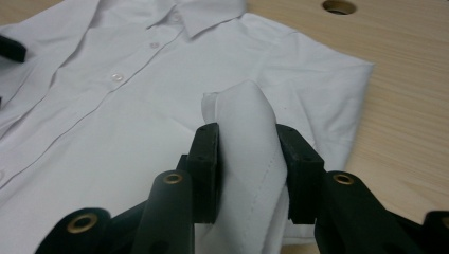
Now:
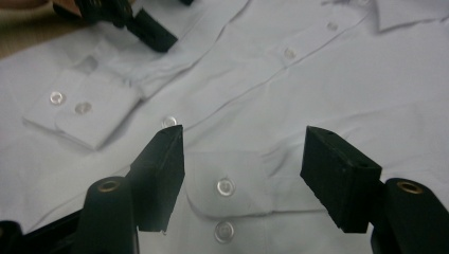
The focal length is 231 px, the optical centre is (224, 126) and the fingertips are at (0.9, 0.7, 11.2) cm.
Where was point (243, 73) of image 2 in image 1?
[74, 108]
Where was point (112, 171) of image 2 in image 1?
out of view
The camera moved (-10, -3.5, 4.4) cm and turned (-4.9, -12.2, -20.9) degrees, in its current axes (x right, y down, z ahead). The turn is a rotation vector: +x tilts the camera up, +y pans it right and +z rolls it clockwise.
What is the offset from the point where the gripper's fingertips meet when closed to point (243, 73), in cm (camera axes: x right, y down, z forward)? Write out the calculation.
In image 1: (74, 108)
Lens distortion: small
Corrected for the turn = (74, 108) rotated by (4.9, 12.2, 20.9) degrees = (151, 51)
Shift in x = 151 - 243 = -92 px
Pixels from centre = 151 - 224 = -73 px
Depth = (focal length · move right - pixels from centre · move ahead) / shift = (231 · (-10) - (-73) · 4.4) / (-92) = (-2310 - (-321.2)) / (-92) = -1988.8 / (-92) = 21.6 cm
Right of the camera = (x - centre x) · depth / focal length = (243 - 224) · 21.6 / 231 = 1.8 cm
Down from the camera = (y - centre y) · depth / focal length = (73 - 126) · 21.6 / 231 = -5.0 cm
From the fingertips = (right, down, depth) - fingertips = (1.8, -5.0, 21.6) - (0.9, 0.7, 11.2) = (0.9, -5.7, 10.4) cm
Between the fingers? no
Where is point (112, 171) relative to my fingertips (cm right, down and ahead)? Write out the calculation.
In image 1: out of view, so can't triangulate
Depth by eye ≈ 16.2 cm
Right of the camera = (x - centre x) · depth / focal length = (112 - 224) · 16.2 / 231 = -7.9 cm
Down from the camera = (y - centre y) · depth / focal length = (171 - 126) · 16.2 / 231 = 3.2 cm
From the fingertips = (right, down, depth) - fingertips = (-7.9, 3.2, 16.2) - (0.9, 0.7, 11.2) = (-8.8, 2.5, 5.0) cm
Between the fingers? no
